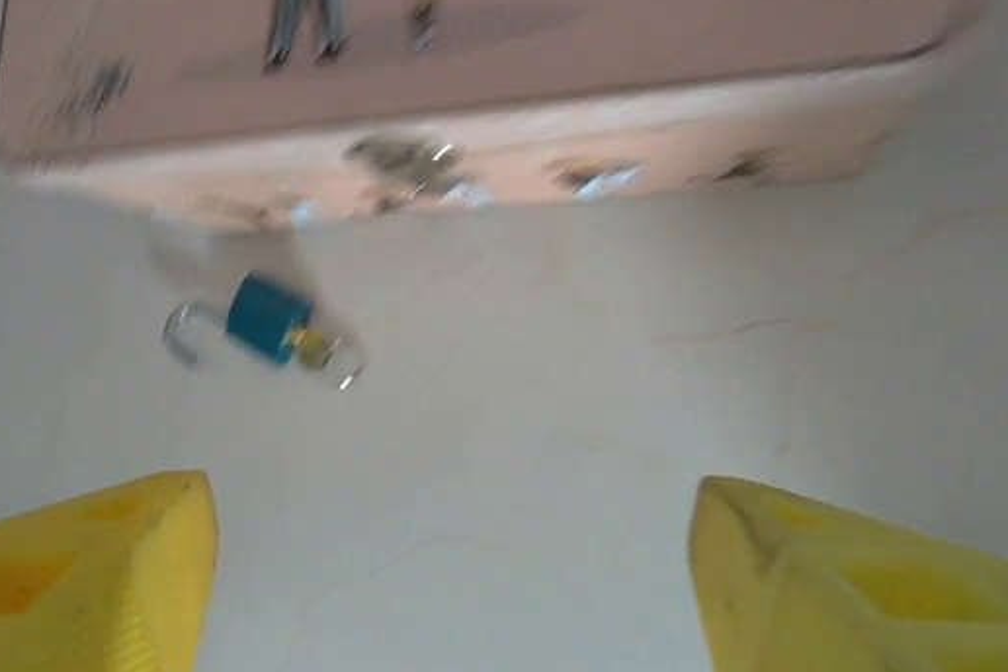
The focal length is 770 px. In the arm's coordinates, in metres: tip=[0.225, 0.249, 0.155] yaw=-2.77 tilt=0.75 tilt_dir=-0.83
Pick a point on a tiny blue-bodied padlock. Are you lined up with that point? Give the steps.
Tiny blue-bodied padlock: pixel (268, 321)
Where the gripper would land if lowered vertically: (606, 456)
Error right in the picture ≈ -0.109 m
Error up in the picture ≈ 0.042 m
Picture right, in the arm's axes = (cos(yaw), sin(yaw)) = (cos(-2.77), sin(-2.77)) = (-0.932, -0.363)
Picture up, in the arm's axes = (-sin(yaw), cos(yaw)) = (0.363, -0.932)
Move = error right × picture right + error up × picture up = -0.109 × (-0.932, -0.363) + 0.042 × (0.363, -0.932) = (0.117, 0.000) m
Target = tip + move = (0.225, 0.249) + (0.117, 0.000) = (0.342, 0.249) m
Length of the move = √(0.117² + 0.000²) = 0.117 m
Lined up (within 0.02 m)? 0.117 ≥ 0.02, so no
